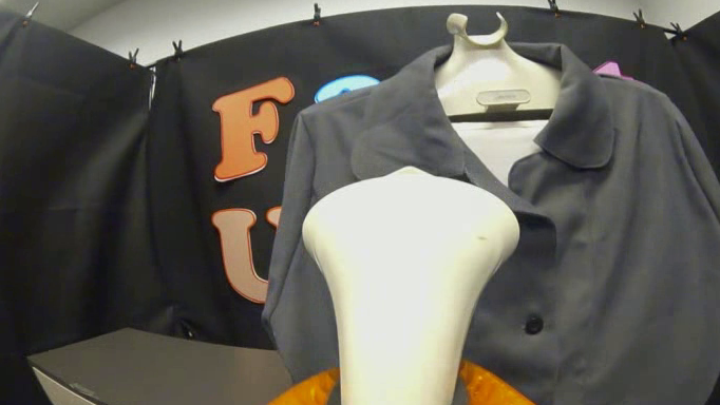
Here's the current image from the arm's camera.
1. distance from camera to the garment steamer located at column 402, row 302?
10.9 centimeters
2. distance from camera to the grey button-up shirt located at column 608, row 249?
22.1 centimeters
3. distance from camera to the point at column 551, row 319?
22.0 centimeters
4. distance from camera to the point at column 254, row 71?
109.8 centimeters
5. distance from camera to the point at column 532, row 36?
90.6 centimeters
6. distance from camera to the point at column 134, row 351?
49.3 centimeters
